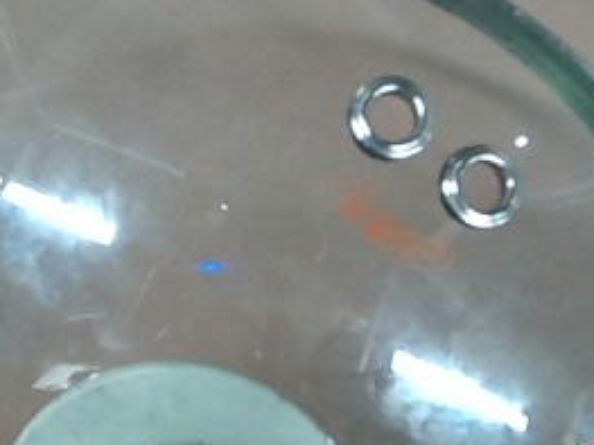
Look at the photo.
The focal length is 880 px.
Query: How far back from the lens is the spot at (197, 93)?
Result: Close to 26.1cm.
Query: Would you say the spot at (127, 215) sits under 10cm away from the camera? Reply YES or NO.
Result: NO
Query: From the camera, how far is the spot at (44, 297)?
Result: Depth: 25.6cm.
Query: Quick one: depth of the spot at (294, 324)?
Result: 26.5cm, roughly.
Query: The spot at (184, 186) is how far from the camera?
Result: I'd estimate 26.2cm.
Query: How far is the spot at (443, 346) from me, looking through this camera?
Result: Maybe 26.7cm.
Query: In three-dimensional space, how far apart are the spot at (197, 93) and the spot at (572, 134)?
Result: Close to 11.1cm.
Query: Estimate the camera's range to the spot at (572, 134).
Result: It's 26.4cm away.
